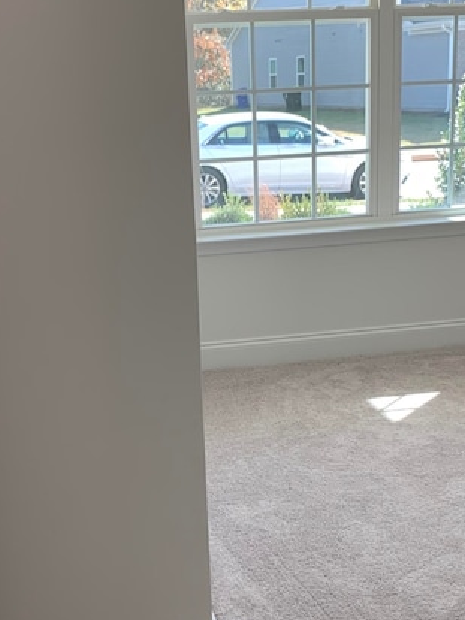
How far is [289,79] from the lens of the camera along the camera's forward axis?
4.06 meters

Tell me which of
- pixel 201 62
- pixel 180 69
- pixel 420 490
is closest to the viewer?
pixel 180 69

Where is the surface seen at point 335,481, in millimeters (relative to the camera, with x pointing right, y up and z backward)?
(325, -542, -2951)

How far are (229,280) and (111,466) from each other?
223 centimetres

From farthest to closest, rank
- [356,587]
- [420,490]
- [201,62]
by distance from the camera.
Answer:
1. [201,62]
2. [420,490]
3. [356,587]

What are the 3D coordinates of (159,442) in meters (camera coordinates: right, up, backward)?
(-0.15, -0.27, -1.88)

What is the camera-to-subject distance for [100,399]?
6.03 feet

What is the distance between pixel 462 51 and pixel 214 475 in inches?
90.1

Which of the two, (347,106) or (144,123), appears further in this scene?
(347,106)

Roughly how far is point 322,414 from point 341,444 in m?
0.30

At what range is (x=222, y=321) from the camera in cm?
407

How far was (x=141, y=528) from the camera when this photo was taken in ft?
6.25

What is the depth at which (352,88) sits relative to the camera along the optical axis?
161 inches

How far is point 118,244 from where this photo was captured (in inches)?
70.0

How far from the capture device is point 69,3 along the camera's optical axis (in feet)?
5.48

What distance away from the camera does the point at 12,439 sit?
1.82 meters

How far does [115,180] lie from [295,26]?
2.49 meters

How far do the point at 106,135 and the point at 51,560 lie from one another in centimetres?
85

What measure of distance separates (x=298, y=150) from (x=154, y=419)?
2472mm

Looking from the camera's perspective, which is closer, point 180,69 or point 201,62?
point 180,69

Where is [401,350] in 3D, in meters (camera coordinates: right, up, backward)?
(0.76, -0.18, -4.24)

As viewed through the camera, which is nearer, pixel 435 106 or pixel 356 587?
pixel 356 587

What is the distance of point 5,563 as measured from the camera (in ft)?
6.11
